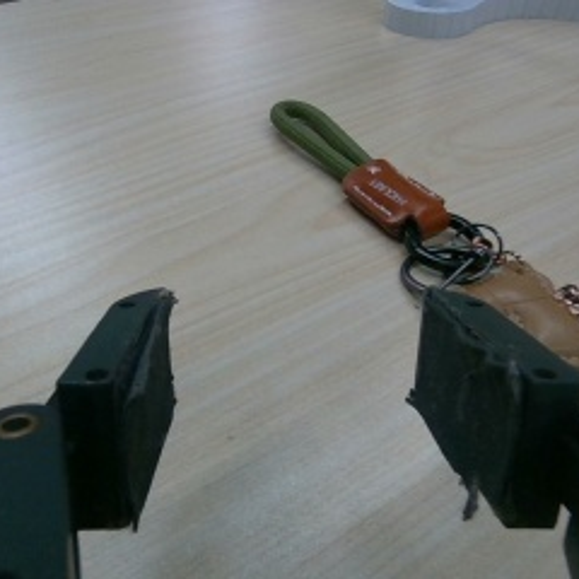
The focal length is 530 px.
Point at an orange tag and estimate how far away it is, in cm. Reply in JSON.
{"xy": [387, 196], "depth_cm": 18.7}
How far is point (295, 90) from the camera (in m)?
0.275
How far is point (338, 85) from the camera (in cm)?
27.9
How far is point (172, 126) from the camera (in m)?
0.250
